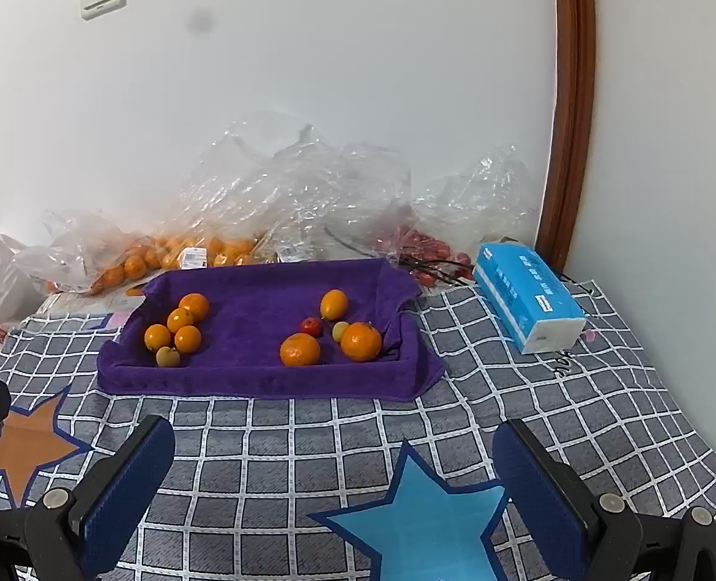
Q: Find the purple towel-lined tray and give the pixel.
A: column 259, row 380
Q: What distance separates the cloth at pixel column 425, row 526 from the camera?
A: Approximately 9.8 inches
